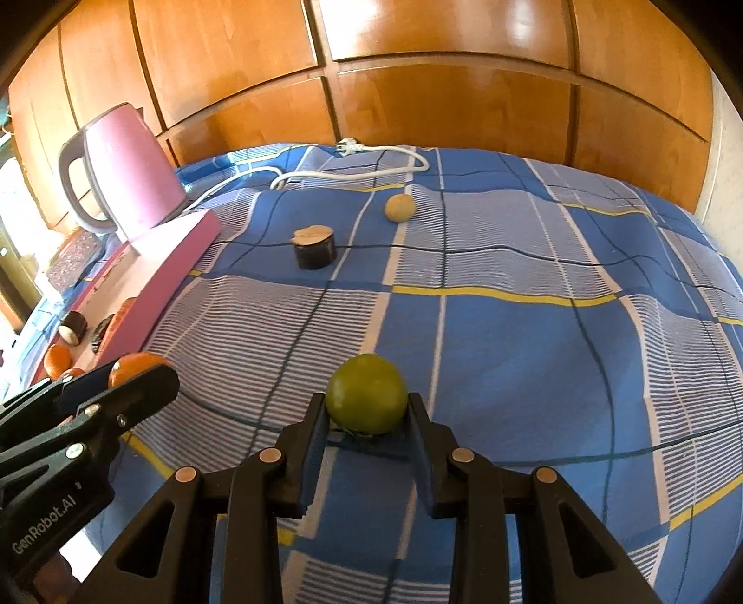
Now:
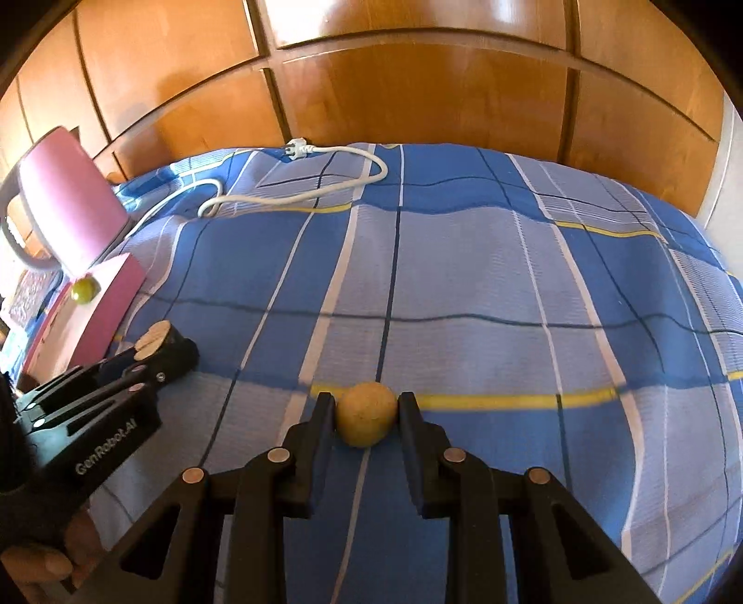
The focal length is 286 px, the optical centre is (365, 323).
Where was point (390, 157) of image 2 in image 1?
[429, 156]
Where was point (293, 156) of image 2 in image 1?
[344, 152]
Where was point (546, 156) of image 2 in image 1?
[554, 160]
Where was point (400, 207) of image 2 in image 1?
[442, 189]
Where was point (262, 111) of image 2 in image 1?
[317, 113]
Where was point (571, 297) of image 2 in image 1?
[574, 246]
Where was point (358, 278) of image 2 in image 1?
[417, 228]
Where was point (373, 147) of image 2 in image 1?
[414, 148]
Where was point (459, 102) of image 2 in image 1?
[483, 114]
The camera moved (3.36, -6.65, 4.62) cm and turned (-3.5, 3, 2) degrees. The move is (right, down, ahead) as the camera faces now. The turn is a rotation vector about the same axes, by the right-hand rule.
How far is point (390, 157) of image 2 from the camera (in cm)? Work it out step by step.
In image 1: (429, 156)
Lens distortion: too large to triangulate
Depth ≈ 27.9 cm
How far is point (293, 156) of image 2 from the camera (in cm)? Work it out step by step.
In image 1: (344, 152)
Lens distortion: too large to triangulate
Depth ≈ 33.3 cm
